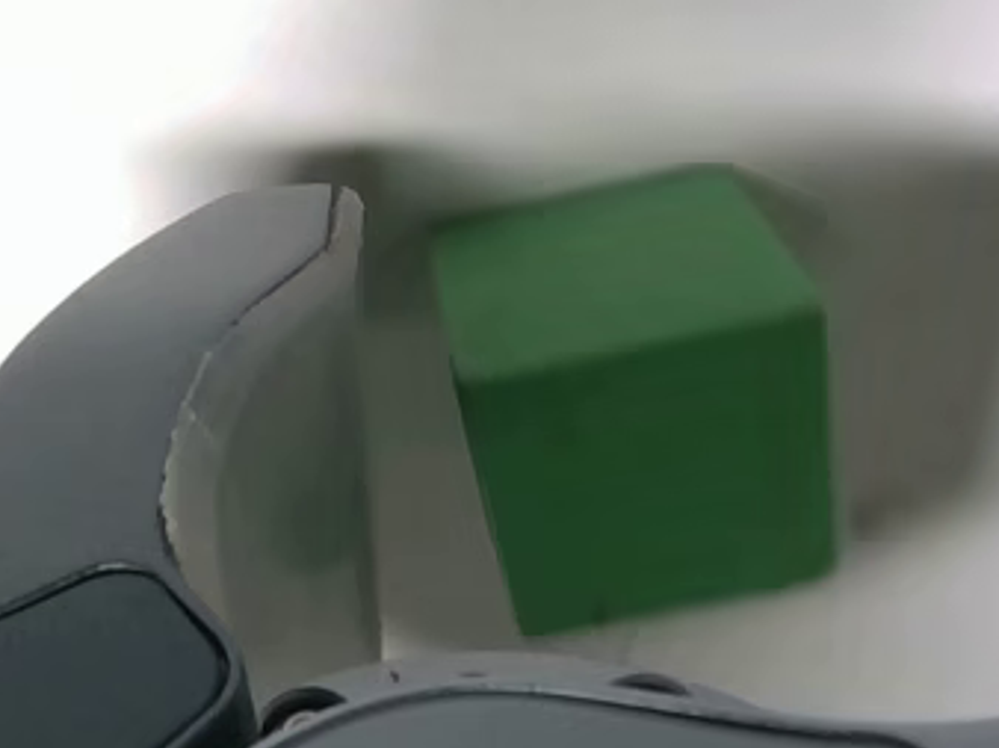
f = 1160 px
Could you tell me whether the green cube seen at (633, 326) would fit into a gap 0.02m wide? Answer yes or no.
no
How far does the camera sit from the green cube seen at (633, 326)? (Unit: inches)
5.0in
